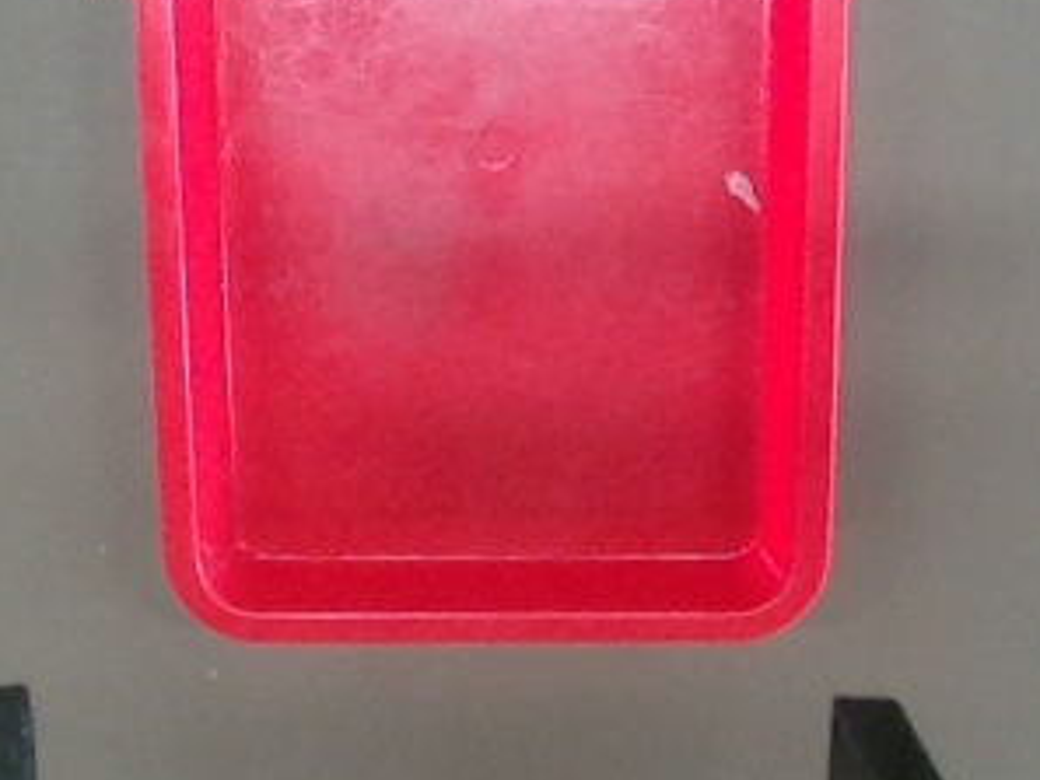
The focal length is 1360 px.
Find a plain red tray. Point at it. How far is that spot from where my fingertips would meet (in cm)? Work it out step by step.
Where the fingertips would meet: pixel (445, 725), depth ≈ 16.4 cm
Plain red tray: pixel (498, 36), depth ≈ 53.3 cm
Ahead = object depth - fingertip depth = 53.3 - 16.4 = 36.9 cm
Right of the fingertips ≈ -0.3 cm
Down from the fingertips ≈ -13.7 cm
Straight-line distance = sqrt(ahead^2 + right^2 + down^2) = sqrt(36.9^2 + (-0.3)^2 + (-13.7)^2) = 39.4 cm
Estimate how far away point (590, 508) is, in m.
0.563
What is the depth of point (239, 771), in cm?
58.5
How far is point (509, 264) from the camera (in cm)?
54.8
